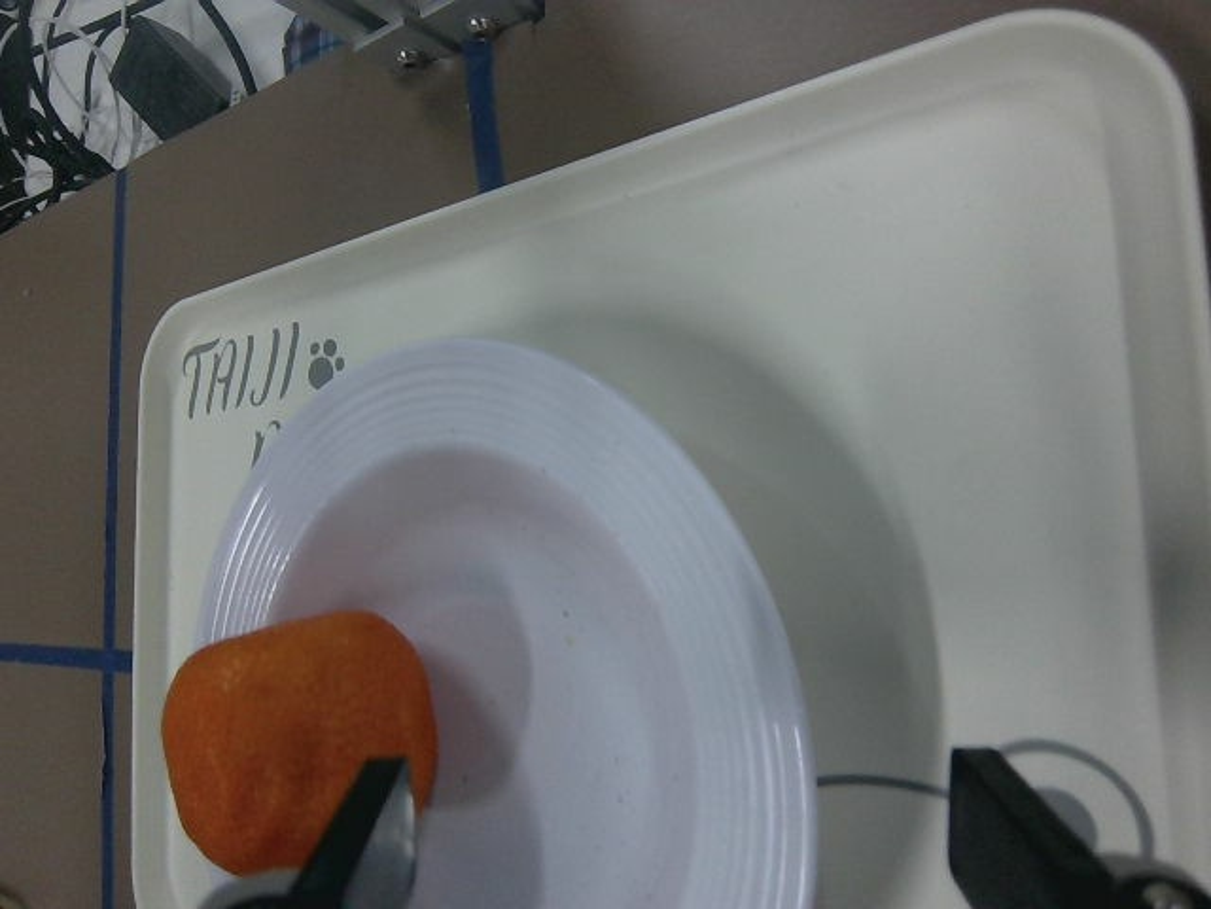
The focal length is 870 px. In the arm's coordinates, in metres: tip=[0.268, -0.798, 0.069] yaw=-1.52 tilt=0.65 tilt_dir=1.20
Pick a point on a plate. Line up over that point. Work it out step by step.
Plate: at (464, 491)
Spot straight below the gripper: (760, 747)
Gap right in the image ≈ -0.094 m
Gap up in the image ≈ 0.064 m
Image right, in the arm's axes = (cos(yaw), sin(yaw)) = (cos(-1.52), sin(-1.52)) = (0.051, -0.999)
Image up, in the arm's axes = (-sin(yaw), cos(yaw)) = (0.999, 0.051)
Move = gap right × image right + gap up × image up = -0.094 × (0.051, -0.999) + 0.064 × (0.999, 0.051) = (0.059, 0.097) m
Target = tip + move = (0.268, -0.798) + (0.059, 0.097) = (0.327, -0.701) m
Distance to move = √(0.059² + 0.097²) = 0.114 m
Lined up before the move (within 0.02 m)? 0.114 ≥ 0.02, so no
